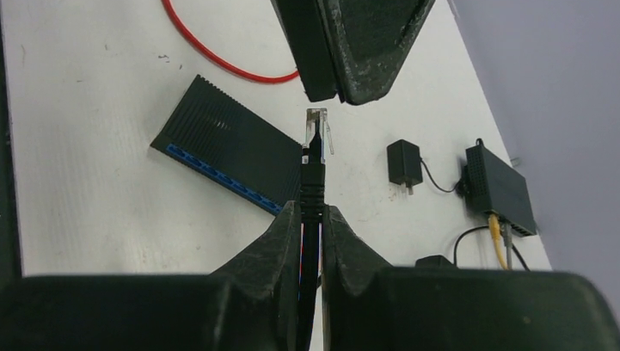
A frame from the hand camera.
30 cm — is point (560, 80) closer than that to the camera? no
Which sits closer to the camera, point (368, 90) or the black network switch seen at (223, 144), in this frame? point (368, 90)
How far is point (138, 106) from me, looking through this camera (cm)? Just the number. 29.7
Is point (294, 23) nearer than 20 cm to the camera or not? yes
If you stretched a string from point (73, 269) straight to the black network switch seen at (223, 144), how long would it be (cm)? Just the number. 13.2
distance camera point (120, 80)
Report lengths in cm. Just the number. 29.6
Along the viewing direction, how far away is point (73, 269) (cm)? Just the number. 23.9
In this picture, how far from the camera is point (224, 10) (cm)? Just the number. 38.2
